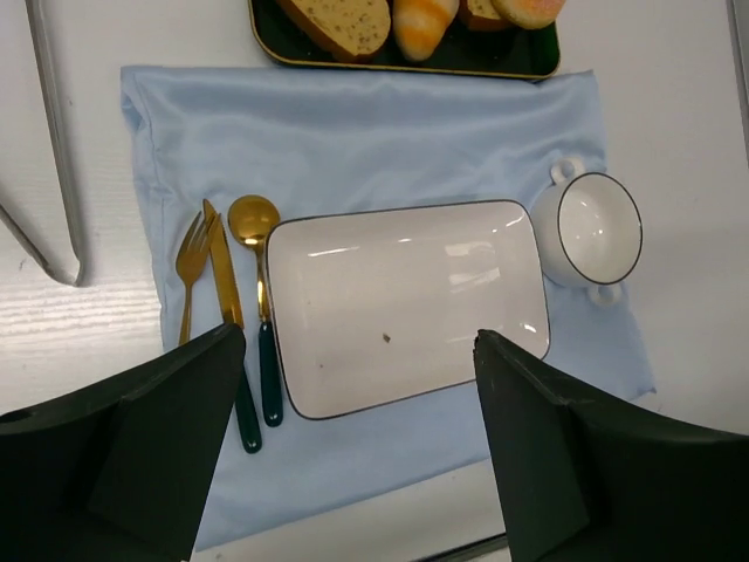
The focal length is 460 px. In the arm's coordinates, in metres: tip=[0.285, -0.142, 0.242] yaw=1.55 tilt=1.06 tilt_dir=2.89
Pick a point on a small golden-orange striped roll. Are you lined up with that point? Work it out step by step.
Small golden-orange striped roll: pixel (423, 22)
Going straight down, the gripper lands at: (260, 340)
Error right in the picture ~ 0.124 m
Error up in the picture ~ 0.278 m
Picture right, in the arm's axes = (cos(yaw), sin(yaw)) = (cos(1.55), sin(1.55)) = (0.021, 1.000)
Picture up, in the arm's axes = (-sin(yaw), cos(yaw)) = (-1.000, 0.021)
Move = error right * picture right + error up * picture up = 0.124 * (0.021, 1.000) + 0.278 * (-1.000, 0.021) = (-0.275, 0.130) m
New position = tip + move = (0.285, -0.142) + (-0.275, 0.130) = (0.010, -0.012) m
Length of the move = sqrt((-0.275)**2 + 0.130**2) = 0.304 m
Lined up (within 0.02 m)? 0.304 >= 0.02, so no
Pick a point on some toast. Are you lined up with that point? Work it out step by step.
Toast: pixel (346, 28)
Going straight down, the gripper lands at: (260, 340)
Error right in the picture ~ 0.057 m
Error up in the picture ~ 0.257 m
Picture right, in the arm's axes = (cos(yaw), sin(yaw)) = (cos(1.55), sin(1.55)) = (0.021, 1.000)
Picture up, in the arm's axes = (-sin(yaw), cos(yaw)) = (-1.000, 0.021)
Move = error right * picture right + error up * picture up = 0.057 * (0.021, 1.000) + 0.257 * (-1.000, 0.021) = (-0.256, 0.062) m
New position = tip + move = (0.285, -0.142) + (-0.256, 0.062) = (0.029, -0.080) m
Length of the move = sqrt((-0.256)**2 + 0.062**2) = 0.263 m
Lined up (within 0.02 m)? 0.263 >= 0.02, so no
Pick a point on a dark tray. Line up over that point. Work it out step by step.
Dark tray: pixel (513, 53)
Going straight down, the gripper lands at: (260, 340)
Error right in the picture ~ 0.243 m
Error up in the picture ~ 0.295 m
Picture right, in the arm's axes = (cos(yaw), sin(yaw)) = (cos(1.55), sin(1.55)) = (0.021, 1.000)
Picture up, in the arm's axes = (-sin(yaw), cos(yaw)) = (-1.000, 0.021)
Move = error right * picture right + error up * picture up = 0.243 * (0.021, 1.000) + 0.295 * (-1.000, 0.021) = (-0.290, 0.249) m
New position = tip + move = (0.285, -0.142) + (-0.290, 0.249) = (-0.005, 0.107) m
Length of the move = sqrt((-0.290)**2 + 0.249**2) = 0.382 m
Lined up before the move (within 0.02 m)? 0.382 >= 0.02, so no
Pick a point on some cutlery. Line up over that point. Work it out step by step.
Cutlery: pixel (253, 216)
Going straight down, the gripper lands at: (260, 340)
Error right in the picture ~ -0.009 m
Error up in the picture ~ 0.097 m
Picture right, in the arm's axes = (cos(yaw), sin(yaw)) = (cos(1.55), sin(1.55)) = (0.021, 1.000)
Picture up, in the arm's axes = (-sin(yaw), cos(yaw)) = (-1.000, 0.021)
Move = error right * picture right + error up * picture up = -0.009 * (0.021, 1.000) + 0.097 * (-1.000, 0.021) = (-0.097, -0.007) m
New position = tip + move = (0.285, -0.142) + (-0.097, -0.007) = (0.188, -0.149) m
Length of the move = sqrt((-0.097)**2 + (-0.007)**2) = 0.097 m
Lined up before the move (within 0.02 m)? 0.097 >= 0.02, so no
